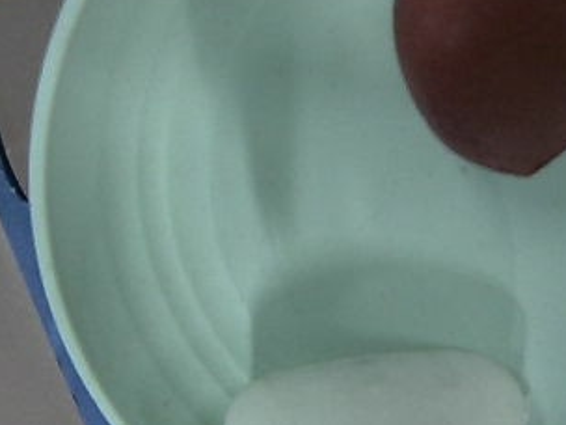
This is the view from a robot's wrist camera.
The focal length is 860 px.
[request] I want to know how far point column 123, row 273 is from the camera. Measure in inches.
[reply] approximately 7.2 inches
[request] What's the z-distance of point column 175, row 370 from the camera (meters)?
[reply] approximately 0.194 meters
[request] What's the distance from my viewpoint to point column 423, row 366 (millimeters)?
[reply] approximately 188 millimeters
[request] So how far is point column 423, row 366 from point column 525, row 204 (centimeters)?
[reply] approximately 4.2 centimeters
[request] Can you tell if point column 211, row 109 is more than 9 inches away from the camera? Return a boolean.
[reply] false
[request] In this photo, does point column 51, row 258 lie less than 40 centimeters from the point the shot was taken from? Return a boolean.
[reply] true
